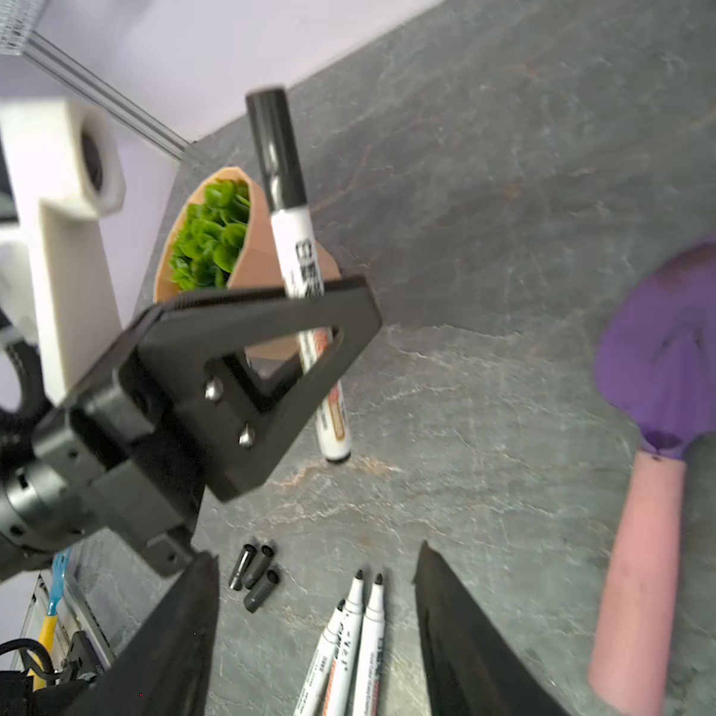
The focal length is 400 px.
- Sweeping your gaze down the frame from its upper edge, which would you notice first, the black cap at (268, 108) or the pen cap at (268, 583)? Format: JSON
- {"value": "the black cap"}
- If the black cap at (268, 108) were perfectly sharp in this shot, would any blur on the pen cap at (268, 583) come from it being behind the focus or in front of the focus? Format: JSON
- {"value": "behind the focus"}
- In a nearest-first ordering of the black cap at (268, 108) and the pen cap at (268, 583) by distance from the camera, would placing the pen cap at (268, 583) second be wrong or correct? Format: JSON
- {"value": "correct"}
- If the picture were mirrored top-to-bottom, would the pen cap at (268, 583) then sit nearer the top edge than the black cap at (268, 108)? Format: JSON
- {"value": "yes"}
